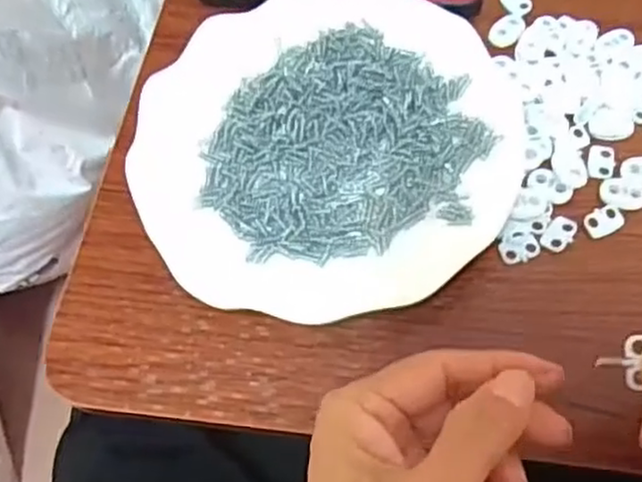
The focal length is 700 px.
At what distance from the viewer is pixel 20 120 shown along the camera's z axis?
26.42 inches

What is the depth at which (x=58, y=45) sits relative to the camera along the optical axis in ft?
2.098

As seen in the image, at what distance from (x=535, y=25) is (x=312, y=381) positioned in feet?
0.748

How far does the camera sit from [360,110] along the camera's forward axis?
0.355 metres

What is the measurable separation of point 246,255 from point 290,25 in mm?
136

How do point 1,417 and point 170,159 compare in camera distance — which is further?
point 1,417

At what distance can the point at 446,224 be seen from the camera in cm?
32.1

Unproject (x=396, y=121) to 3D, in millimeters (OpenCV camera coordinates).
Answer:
(38, -60, 349)

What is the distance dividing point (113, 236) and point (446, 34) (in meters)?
0.199

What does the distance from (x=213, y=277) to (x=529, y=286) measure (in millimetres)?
145

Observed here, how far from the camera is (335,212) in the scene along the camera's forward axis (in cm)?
33.7

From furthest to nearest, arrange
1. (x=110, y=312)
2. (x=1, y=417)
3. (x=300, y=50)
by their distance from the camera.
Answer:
(x=1, y=417) → (x=300, y=50) → (x=110, y=312)

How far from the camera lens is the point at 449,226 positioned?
32.0 centimetres

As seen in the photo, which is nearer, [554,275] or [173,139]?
[554,275]

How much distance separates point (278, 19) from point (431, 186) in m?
0.129

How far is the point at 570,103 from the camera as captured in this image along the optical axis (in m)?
0.350

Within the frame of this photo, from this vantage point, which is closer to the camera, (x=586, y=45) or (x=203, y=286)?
(x=203, y=286)

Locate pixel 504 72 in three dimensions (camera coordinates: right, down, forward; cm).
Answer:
(9.7, -8.8, 36.0)

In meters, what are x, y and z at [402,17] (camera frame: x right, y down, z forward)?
(0.044, -0.120, 0.373)

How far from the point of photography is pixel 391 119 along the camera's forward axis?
0.350 metres

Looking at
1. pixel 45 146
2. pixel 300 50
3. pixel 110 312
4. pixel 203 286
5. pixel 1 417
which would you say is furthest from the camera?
pixel 1 417

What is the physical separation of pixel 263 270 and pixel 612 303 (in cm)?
16.2

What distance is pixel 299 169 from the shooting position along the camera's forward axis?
0.349 m
